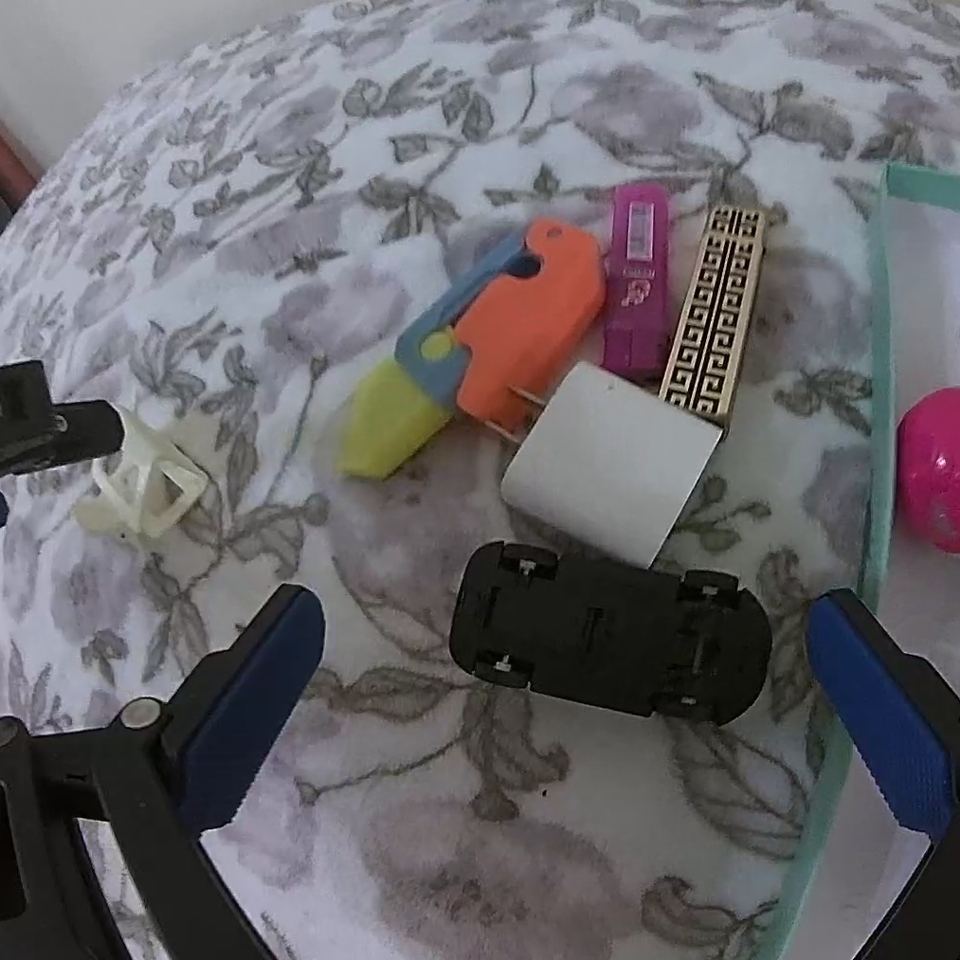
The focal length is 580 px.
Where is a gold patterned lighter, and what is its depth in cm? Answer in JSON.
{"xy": [699, 381], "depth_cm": 16.1}
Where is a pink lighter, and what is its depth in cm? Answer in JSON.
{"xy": [636, 317], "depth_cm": 17.8}
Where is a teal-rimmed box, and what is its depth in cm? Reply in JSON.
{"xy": [915, 185], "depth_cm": 16.3}
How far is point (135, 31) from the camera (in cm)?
49.4
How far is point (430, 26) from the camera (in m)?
0.33
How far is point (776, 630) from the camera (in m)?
0.14
